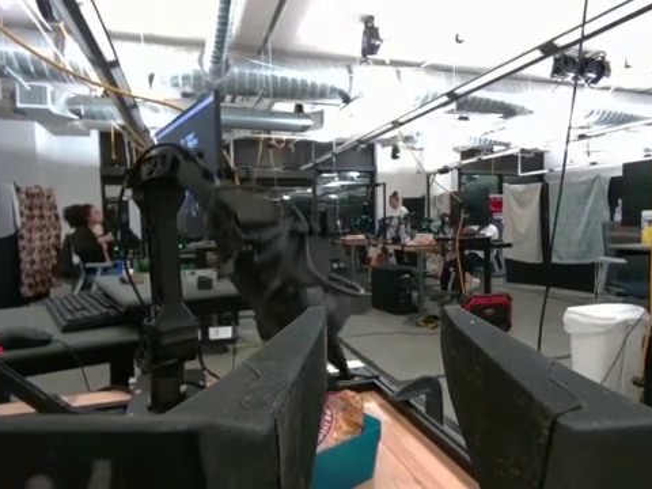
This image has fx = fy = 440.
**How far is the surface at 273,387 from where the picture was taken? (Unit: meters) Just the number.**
0.07

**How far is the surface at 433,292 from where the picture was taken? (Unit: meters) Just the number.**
4.77

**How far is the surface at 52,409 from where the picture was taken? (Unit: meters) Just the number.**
0.69

